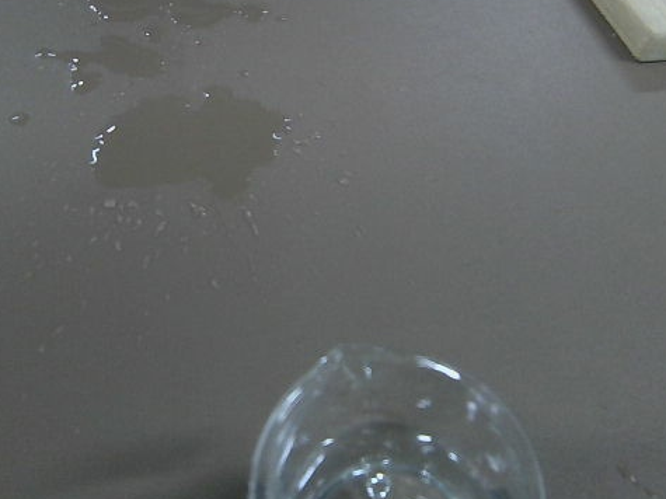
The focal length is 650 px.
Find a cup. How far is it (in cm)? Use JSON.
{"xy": [380, 428], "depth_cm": 16.9}
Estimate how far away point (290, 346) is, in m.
0.21
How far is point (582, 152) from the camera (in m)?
0.27
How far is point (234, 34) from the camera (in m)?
0.31
